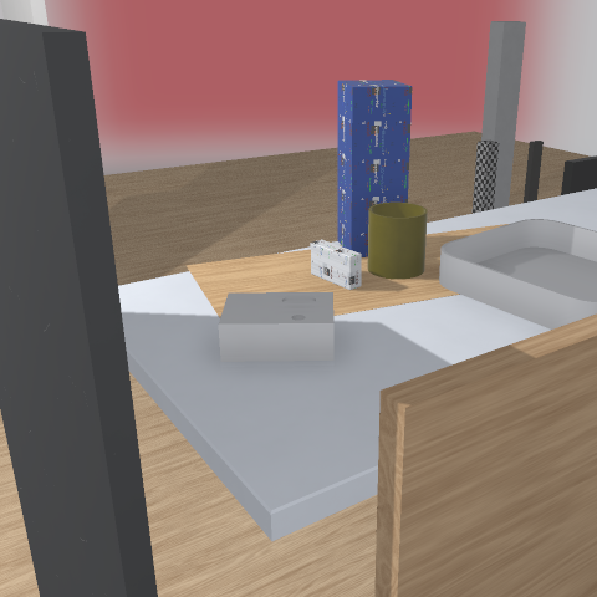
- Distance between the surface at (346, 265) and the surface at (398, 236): 8 cm
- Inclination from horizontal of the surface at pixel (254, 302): 0 degrees
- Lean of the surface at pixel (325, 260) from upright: 0 degrees
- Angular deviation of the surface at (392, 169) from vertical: 0 degrees
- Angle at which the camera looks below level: 23 degrees
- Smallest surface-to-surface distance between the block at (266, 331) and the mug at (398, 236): 17 cm
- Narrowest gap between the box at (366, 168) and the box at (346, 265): 7 cm
